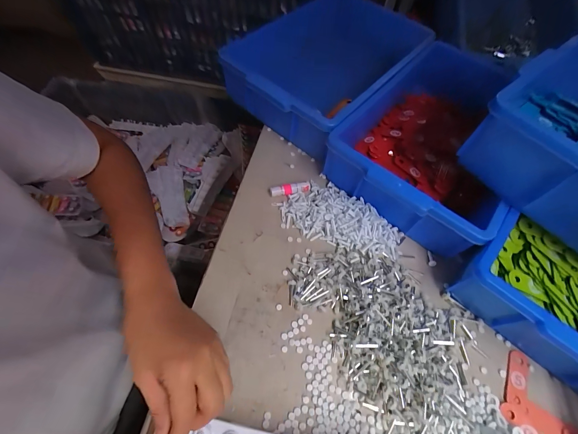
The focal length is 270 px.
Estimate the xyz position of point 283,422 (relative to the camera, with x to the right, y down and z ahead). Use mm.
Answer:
(-6, 228, 302)

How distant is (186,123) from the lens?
1.069m

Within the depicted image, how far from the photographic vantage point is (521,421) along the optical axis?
1.027 feet

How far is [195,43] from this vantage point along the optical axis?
916 mm

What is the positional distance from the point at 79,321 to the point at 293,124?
38.5 cm

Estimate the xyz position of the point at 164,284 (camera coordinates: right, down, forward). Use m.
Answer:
(-0.139, 0.075, 0.303)

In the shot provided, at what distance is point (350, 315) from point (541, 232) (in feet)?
0.892

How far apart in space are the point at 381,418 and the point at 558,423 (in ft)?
0.695

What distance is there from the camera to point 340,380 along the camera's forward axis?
1.066 ft

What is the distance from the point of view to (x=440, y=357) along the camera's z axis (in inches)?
13.14

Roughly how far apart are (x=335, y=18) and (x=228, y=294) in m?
0.616

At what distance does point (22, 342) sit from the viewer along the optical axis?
22.7 cm

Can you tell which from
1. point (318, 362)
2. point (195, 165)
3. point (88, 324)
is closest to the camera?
point (88, 324)

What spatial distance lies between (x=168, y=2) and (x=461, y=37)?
825mm

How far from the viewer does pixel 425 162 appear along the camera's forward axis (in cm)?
48.6

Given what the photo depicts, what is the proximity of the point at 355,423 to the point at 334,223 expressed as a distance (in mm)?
243

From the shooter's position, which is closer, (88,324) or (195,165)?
(88,324)

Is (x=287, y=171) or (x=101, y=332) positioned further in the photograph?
(x=287, y=171)

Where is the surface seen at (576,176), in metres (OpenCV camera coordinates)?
(0.284, -0.040, 0.269)

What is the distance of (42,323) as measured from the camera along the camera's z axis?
0.244m

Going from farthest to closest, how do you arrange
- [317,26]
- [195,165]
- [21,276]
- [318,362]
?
[195,165]
[317,26]
[318,362]
[21,276]

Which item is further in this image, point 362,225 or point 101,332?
point 362,225

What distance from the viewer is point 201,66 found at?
3.237ft
